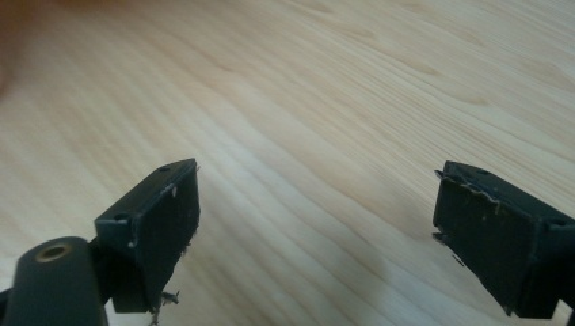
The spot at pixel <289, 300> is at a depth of 10.5 cm.
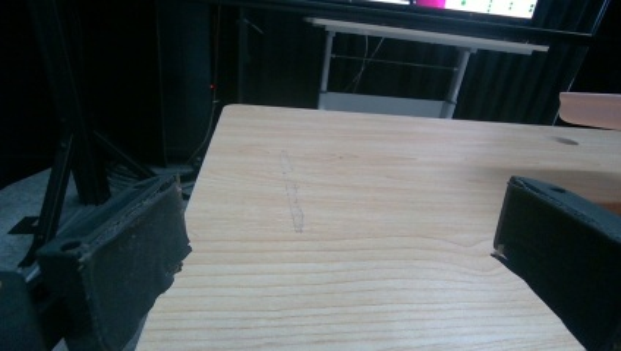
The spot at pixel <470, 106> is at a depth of 139.0 cm.
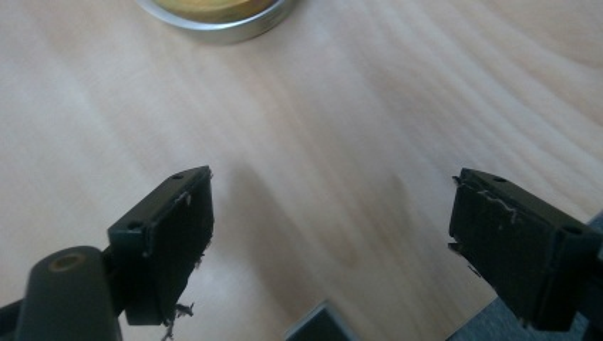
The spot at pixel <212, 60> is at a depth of 13.8 cm.
